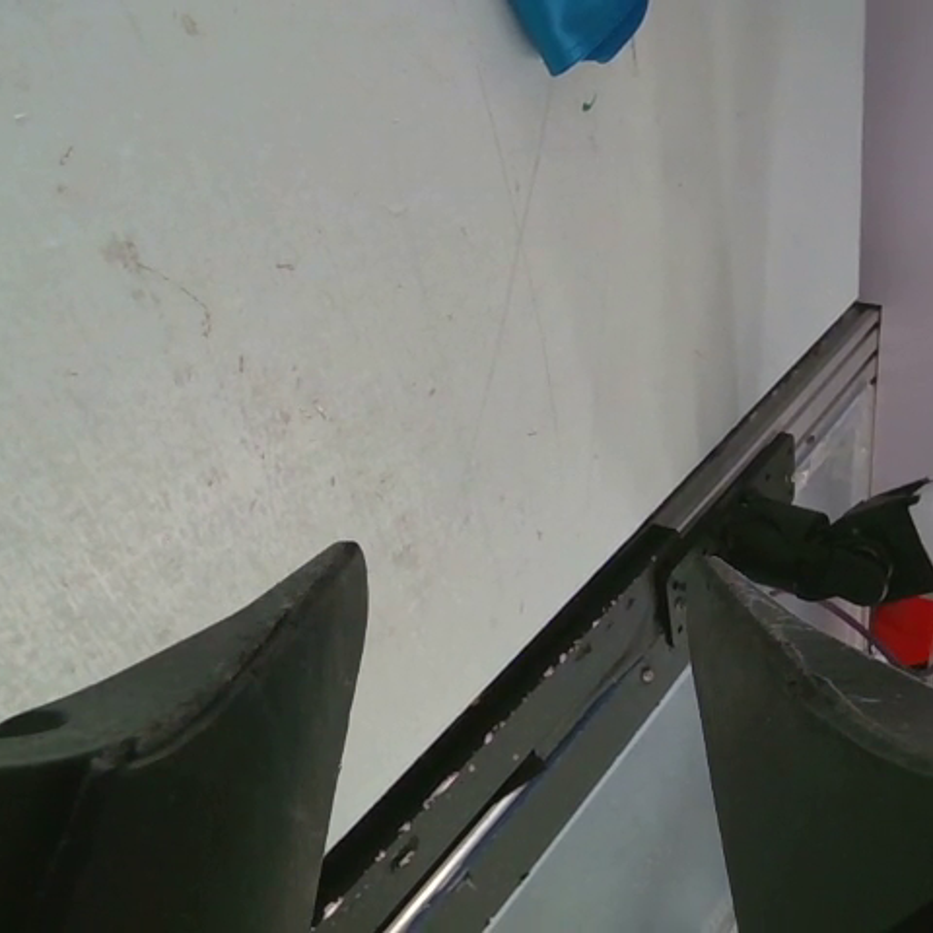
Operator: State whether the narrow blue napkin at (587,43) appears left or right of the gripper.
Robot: The answer is right.
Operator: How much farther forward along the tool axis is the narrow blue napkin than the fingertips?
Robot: Something like 282 mm.
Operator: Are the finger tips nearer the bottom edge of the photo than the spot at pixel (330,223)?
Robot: Yes.
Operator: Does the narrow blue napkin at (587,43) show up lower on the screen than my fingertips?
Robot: No.
